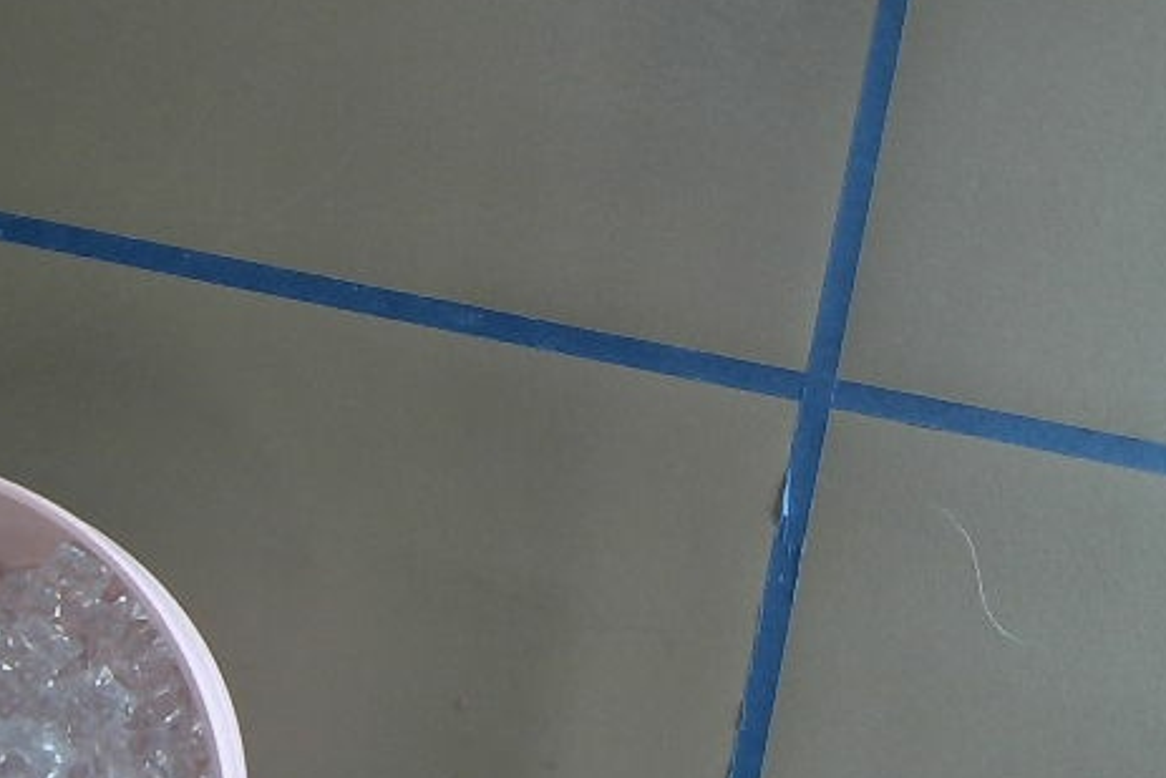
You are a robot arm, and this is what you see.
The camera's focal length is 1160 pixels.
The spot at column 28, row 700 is 4.4 cm above the work surface.
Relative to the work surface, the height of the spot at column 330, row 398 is 0.0 cm.
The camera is 39.1 cm above the work surface.
